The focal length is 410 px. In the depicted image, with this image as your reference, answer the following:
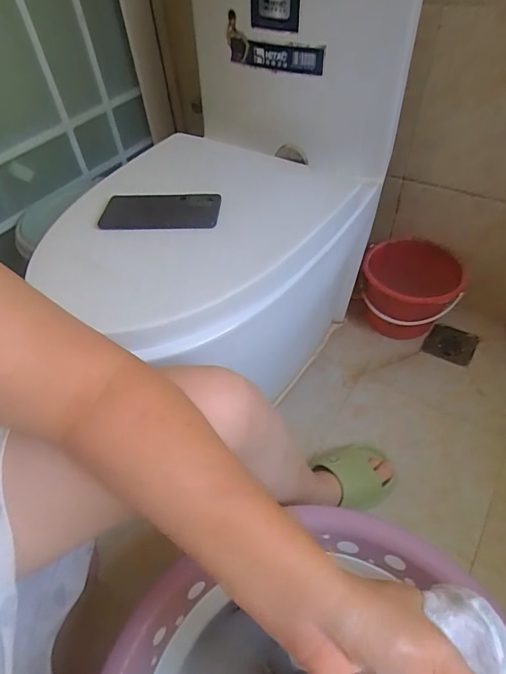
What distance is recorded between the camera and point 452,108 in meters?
0.766

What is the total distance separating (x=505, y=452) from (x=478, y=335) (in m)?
0.309

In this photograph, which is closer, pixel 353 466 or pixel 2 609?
pixel 2 609

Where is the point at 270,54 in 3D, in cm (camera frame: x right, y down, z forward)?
(2.6, -42.1, 61.8)

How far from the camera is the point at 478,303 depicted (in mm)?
1010

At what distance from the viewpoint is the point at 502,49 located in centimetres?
65.3

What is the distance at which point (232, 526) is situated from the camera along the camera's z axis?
0.810 ft

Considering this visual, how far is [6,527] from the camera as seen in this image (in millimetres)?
346

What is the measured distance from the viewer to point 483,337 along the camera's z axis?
0.989 metres

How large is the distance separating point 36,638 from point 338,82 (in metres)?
0.942

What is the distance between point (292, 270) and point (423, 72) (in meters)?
0.517

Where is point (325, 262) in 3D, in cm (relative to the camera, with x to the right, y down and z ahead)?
(10.7, -11.0, 61.0)

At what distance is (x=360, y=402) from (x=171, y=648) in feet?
1.793

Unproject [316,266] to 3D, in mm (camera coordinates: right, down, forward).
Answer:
(91, -101, 591)

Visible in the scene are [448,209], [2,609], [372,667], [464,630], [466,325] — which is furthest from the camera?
[466,325]

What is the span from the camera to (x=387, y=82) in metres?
0.776

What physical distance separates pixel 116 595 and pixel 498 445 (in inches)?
28.89

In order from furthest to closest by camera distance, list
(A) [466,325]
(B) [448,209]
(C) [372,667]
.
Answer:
1. (A) [466,325]
2. (B) [448,209]
3. (C) [372,667]

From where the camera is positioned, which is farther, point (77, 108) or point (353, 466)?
point (77, 108)

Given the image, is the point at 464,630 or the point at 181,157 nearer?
the point at 464,630

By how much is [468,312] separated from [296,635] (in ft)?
3.183

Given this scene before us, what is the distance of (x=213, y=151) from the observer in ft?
2.411

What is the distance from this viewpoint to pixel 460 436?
80.9cm
